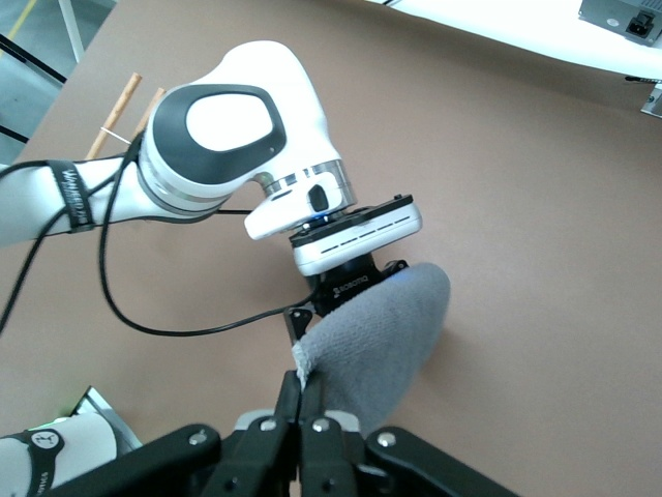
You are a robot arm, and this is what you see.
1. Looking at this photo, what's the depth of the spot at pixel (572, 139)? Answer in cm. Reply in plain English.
Seen from the camera, the spot at pixel (572, 139) lies at a depth of 60 cm.
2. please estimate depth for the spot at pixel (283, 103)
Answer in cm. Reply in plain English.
The spot at pixel (283, 103) is at a depth of 37 cm.
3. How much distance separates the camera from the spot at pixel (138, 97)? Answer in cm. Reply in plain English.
Looking through the camera, the spot at pixel (138, 97) is about 91 cm away.
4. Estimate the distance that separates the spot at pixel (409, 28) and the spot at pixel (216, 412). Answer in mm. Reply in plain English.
The real-world distance between the spot at pixel (409, 28) and the spot at pixel (216, 412) is approximately 761 mm.
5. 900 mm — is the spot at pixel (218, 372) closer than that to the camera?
Yes.
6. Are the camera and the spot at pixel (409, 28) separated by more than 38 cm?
Yes.
